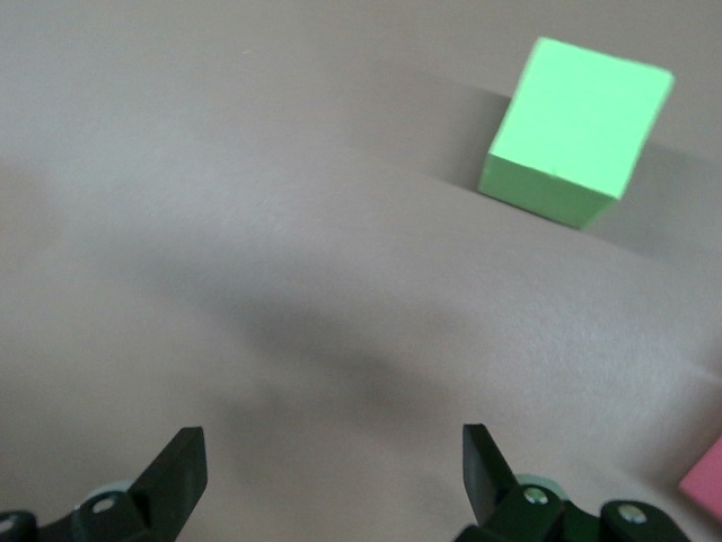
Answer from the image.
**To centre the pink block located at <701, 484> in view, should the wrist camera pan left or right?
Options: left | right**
right

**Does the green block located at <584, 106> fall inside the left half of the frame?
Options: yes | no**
no

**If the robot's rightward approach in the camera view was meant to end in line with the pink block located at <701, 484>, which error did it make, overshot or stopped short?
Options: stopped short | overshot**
stopped short

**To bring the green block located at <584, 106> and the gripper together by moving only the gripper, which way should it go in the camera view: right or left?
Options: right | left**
right

